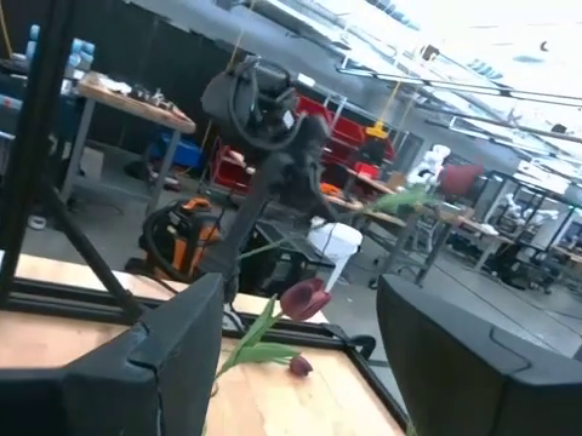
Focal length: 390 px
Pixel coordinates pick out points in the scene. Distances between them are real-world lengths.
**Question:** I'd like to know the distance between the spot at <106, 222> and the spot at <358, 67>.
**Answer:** I get 12.8 ft.

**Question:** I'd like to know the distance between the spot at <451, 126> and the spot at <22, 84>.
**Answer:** I get 17.0 ft.

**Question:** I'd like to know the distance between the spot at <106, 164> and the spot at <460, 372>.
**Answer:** I get 11.2 ft.

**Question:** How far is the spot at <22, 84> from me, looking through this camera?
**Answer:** About 6.9 ft.

